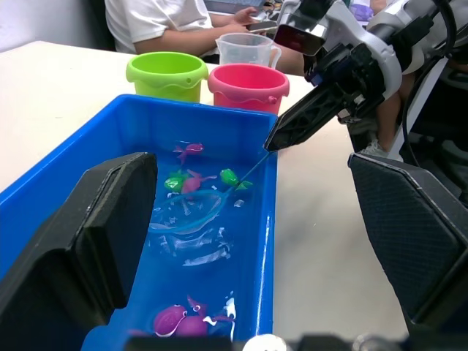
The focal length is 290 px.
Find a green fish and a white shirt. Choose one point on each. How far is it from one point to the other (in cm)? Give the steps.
Green fish: at (228, 175), depth ~ 32.7 cm
White shirt: at (135, 21), depth ~ 85.2 cm
Gap across the image ~ 54.1 cm
Depth gap = 85.2 - 32.7 = 52.5 cm
Total distance = sqrt(gap across the image**2 + depth gap**2) = sqrt(54.1**2 + 52.5**2) = 75.4 cm
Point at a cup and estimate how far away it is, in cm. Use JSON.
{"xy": [239, 47], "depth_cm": 49.4}
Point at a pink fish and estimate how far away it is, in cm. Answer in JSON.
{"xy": [194, 149], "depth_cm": 35.4}
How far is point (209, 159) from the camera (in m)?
0.36
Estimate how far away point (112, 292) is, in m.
0.07
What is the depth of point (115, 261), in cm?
6.4
